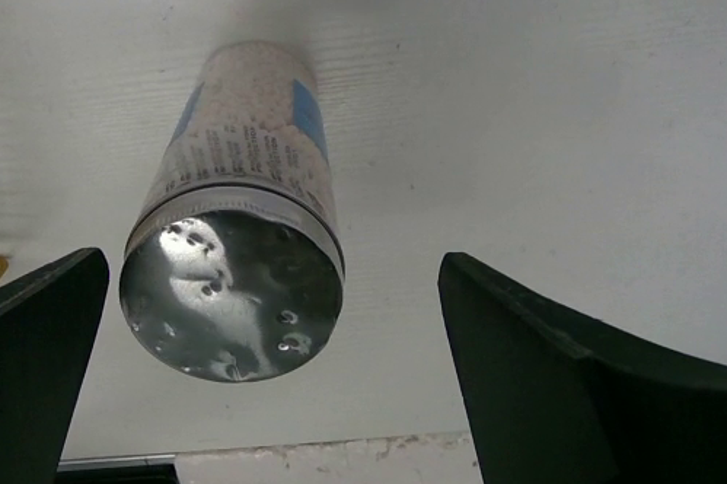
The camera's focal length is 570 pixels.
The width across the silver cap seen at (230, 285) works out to 5.5 centimetres.
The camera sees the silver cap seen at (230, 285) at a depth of 13.8 centimetres.
